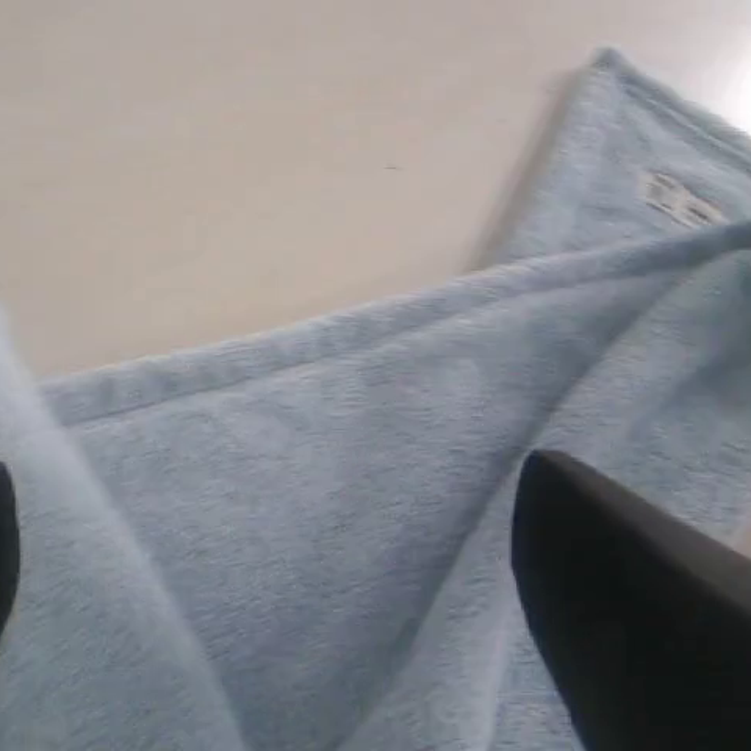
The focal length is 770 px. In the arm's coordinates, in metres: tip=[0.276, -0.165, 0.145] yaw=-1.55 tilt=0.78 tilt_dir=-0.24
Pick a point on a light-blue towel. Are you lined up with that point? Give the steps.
Light-blue towel: at (265, 517)
Where the gripper would land, going straight down: (157, 608)
Gap right in the picture ≈ 0.037 m
Gap up in the picture ≈ 0.031 m
Picture right, in the arm's axes = (cos(yaw), sin(yaw)) = (cos(-1.55), sin(-1.55)) = (0.021, -1.000)
Picture up, in the arm's axes = (-sin(yaw), cos(yaw)) = (1.000, 0.021)
Move = gap right × picture right + gap up × picture up = 0.037 × (0.021, -1.000) + 0.031 × (1.000, 0.021) = (0.032, -0.036) m
New position = tip + move = (0.276, -0.165) + (0.032, -0.036) = (0.308, -0.201) m
Length of the move = √(0.032² + (-0.036)²) = 0.048 m
Lined up (within 0.02 m)? 0.048 ≥ 0.02, so no
